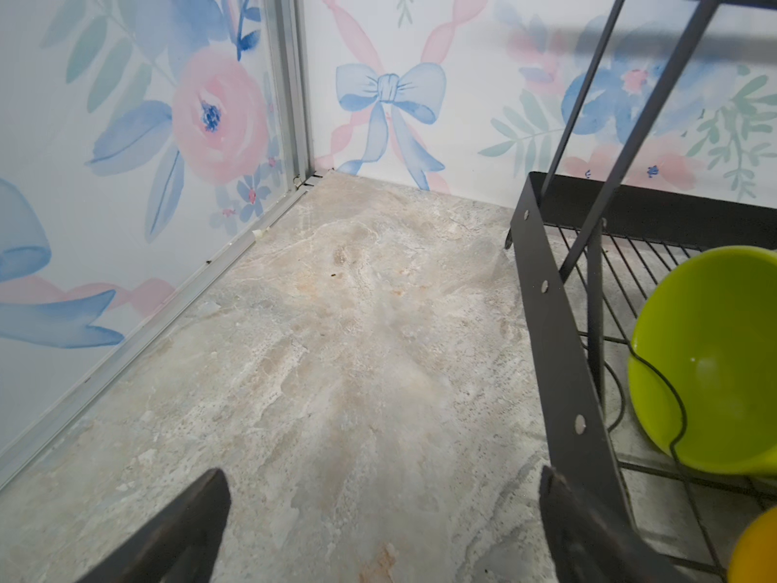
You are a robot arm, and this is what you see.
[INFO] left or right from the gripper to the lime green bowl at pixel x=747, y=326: right
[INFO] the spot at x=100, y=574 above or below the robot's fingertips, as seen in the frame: below
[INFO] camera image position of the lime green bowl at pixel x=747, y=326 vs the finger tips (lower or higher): higher
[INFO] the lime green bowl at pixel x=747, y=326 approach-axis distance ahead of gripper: 89 mm
